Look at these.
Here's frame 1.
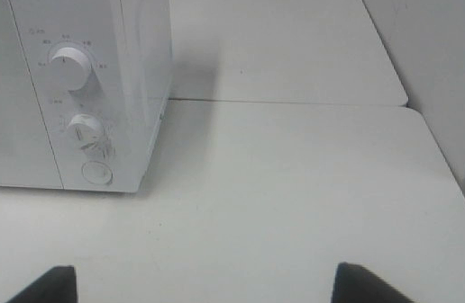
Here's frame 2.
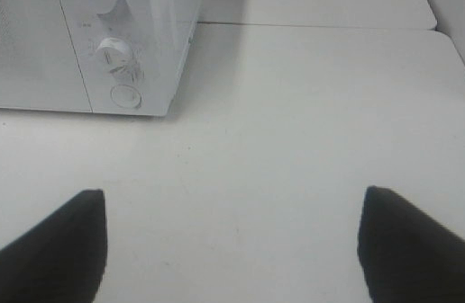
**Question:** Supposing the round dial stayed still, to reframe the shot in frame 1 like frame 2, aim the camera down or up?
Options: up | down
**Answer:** down

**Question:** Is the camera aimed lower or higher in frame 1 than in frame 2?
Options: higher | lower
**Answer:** higher

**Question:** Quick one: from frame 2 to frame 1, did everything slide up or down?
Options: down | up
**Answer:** down

